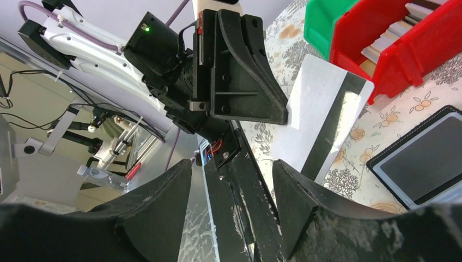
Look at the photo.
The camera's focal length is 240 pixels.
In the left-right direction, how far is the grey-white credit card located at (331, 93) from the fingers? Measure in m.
0.061 to the right
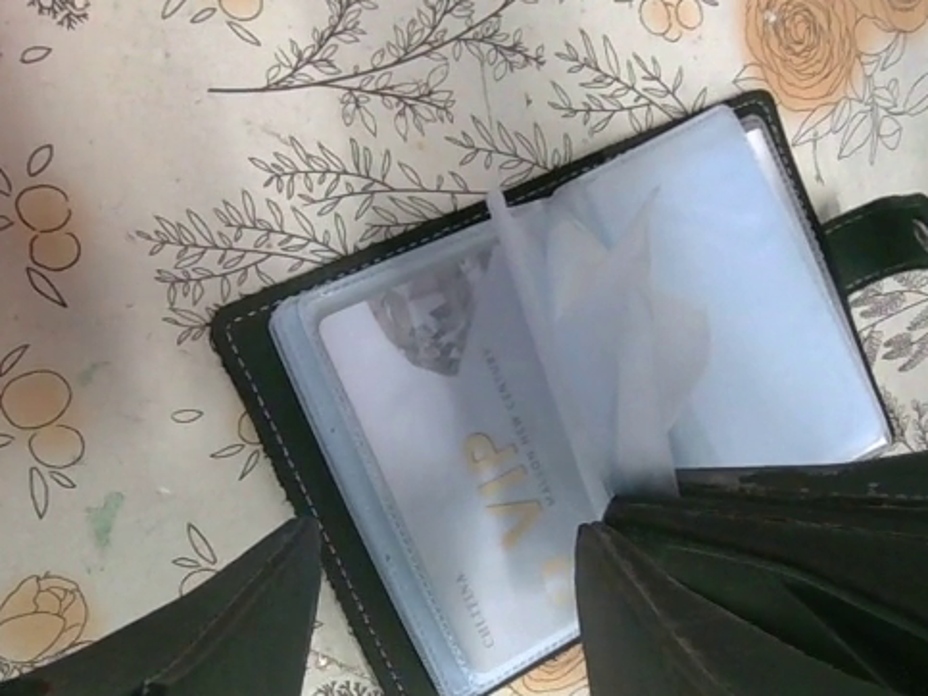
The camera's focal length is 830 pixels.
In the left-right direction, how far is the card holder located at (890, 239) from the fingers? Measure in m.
0.121 to the right
